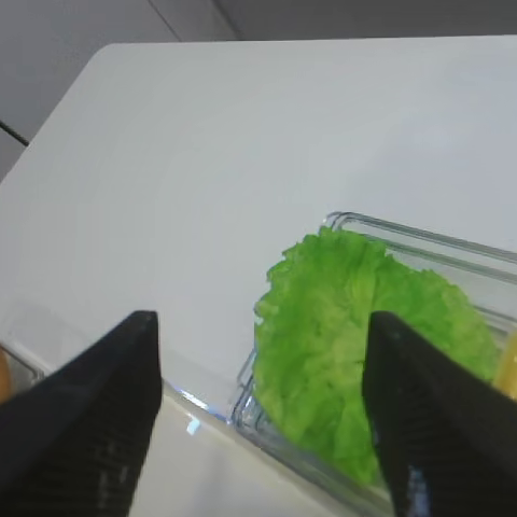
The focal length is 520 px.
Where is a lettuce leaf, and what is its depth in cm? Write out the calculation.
Location: (338, 277)
Endpoints: (271, 420), (434, 272)
Apparent size = √((434 - 271)² + (420 - 272)²) = 220 px
Actual size ≈ 12.3 cm
Distance from the camera = focal length × actual size / apparent size = 520 × 12.3 / 220 = 29.1 cm
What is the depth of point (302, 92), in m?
0.494
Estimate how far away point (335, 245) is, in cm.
28.9
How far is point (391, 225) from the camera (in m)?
0.344
